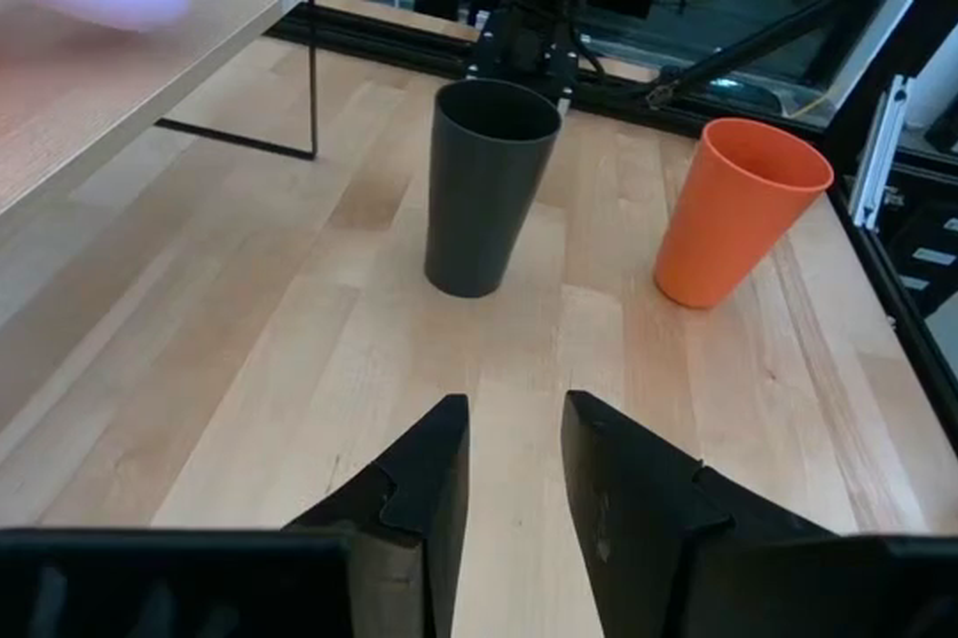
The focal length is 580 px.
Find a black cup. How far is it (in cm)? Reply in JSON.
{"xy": [488, 183], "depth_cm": 34.1}
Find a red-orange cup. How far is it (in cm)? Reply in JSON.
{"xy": [721, 233], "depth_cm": 38.6}
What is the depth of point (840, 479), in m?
0.360
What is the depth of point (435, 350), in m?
0.379
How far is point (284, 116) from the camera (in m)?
0.547
